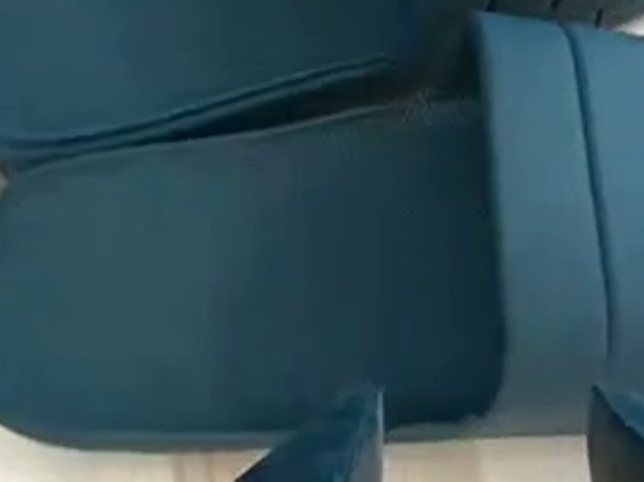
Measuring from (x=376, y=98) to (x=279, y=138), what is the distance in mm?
32

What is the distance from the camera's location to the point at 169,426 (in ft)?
0.577

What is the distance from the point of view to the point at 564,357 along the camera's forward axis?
0.143 meters

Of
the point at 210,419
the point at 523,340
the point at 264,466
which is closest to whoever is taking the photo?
the point at 264,466

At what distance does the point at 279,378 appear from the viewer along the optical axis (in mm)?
178

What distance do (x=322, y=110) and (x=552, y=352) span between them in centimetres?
10.0

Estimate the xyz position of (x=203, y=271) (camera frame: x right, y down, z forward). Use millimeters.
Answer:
(-27, 8, 189)

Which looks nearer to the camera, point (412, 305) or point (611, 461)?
point (611, 461)

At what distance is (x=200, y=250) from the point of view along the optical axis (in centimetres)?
19.1

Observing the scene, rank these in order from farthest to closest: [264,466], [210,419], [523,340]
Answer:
[210,419] > [523,340] > [264,466]

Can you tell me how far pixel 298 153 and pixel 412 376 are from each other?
6.4 centimetres

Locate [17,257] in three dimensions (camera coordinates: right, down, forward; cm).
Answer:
(-6.9, 0.4, 19.0)

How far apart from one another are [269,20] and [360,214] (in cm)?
6.3

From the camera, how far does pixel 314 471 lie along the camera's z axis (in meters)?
0.075

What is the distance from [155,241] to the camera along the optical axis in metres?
0.192

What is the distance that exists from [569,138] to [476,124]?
43mm

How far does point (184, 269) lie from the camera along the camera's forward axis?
0.620 ft

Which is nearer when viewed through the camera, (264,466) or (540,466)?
(264,466)

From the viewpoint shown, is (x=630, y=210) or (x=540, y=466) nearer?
(x=630, y=210)

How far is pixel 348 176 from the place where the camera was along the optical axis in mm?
195

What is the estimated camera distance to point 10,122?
0.203m

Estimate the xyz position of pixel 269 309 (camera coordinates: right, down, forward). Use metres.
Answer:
(-0.012, 0.016, 0.184)

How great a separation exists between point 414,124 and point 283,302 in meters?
0.056
